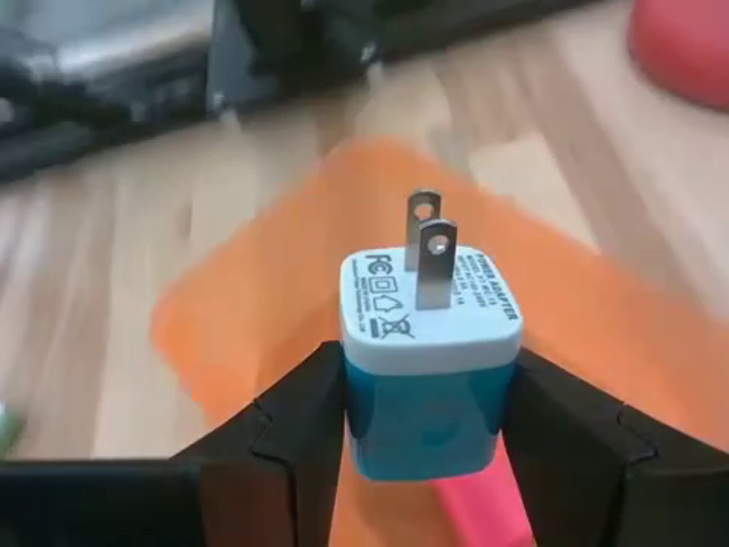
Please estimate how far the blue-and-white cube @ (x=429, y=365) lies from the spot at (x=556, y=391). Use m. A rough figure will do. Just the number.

0.02

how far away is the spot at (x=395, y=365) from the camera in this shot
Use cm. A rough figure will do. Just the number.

9

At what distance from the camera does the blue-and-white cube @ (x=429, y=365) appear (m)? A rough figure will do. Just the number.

0.09

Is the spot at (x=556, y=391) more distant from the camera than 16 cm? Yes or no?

No

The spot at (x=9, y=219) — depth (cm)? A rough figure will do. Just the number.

37

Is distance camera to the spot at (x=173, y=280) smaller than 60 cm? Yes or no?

Yes

